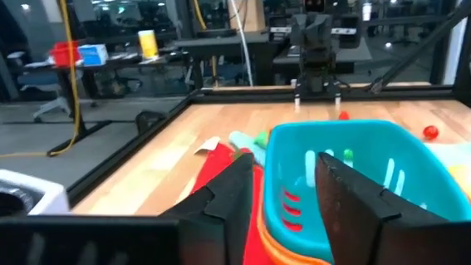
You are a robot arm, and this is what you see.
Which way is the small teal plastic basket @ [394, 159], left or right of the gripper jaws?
right
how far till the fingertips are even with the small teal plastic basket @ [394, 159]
19.2 cm
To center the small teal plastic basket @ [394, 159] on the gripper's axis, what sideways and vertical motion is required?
15.1 cm to the right, then 10.3 cm down
